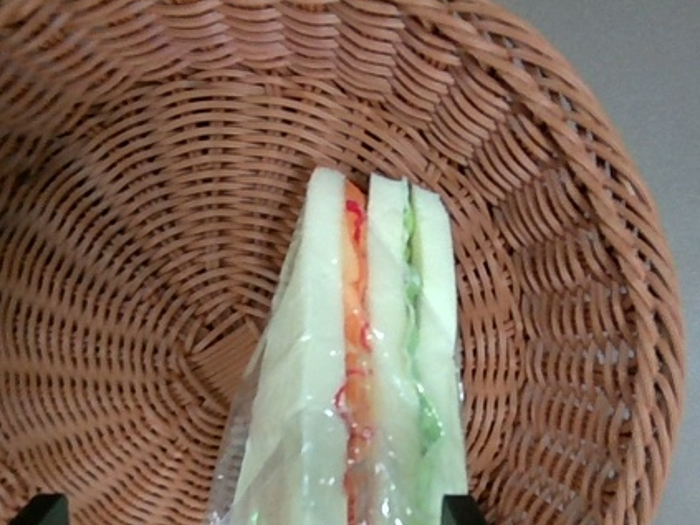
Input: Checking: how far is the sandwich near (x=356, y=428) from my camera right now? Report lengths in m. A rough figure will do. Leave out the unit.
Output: 0.16
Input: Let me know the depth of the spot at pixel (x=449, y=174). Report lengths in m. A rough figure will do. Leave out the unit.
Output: 0.24
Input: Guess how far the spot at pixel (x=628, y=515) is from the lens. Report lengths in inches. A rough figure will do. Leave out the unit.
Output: 8
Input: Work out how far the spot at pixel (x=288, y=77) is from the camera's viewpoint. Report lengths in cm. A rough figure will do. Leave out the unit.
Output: 23
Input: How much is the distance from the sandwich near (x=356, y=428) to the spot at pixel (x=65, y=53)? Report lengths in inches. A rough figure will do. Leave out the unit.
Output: 6
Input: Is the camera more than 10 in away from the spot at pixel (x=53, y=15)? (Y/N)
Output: N.
